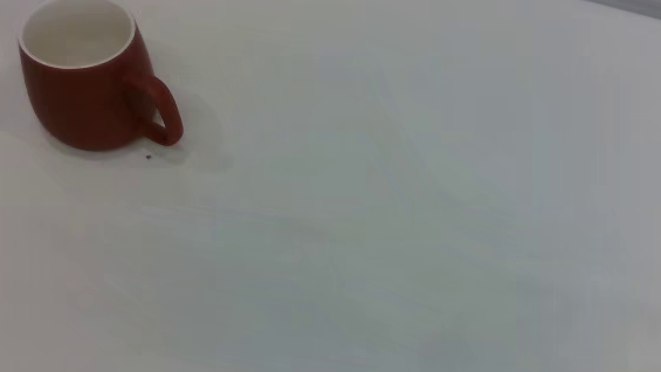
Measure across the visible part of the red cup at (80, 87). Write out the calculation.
True span ≈ 9.4 cm
Endpoints: (34, 110), (147, 55)
Apparent span = √((147 − 34)² + (110 − 55)²) = 126 px
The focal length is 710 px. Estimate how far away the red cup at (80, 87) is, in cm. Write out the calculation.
Depth = focal length × true span / apparent span = 710 × 9.4 / 126 = 53.0 cm
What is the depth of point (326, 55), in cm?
64.6
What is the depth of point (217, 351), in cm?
49.2
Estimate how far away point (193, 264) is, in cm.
52.5
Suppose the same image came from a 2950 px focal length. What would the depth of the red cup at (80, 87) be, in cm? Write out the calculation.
Depth = focal length × true span / apparent span = 2950 × 9.4 / 126 = 220.1 cm
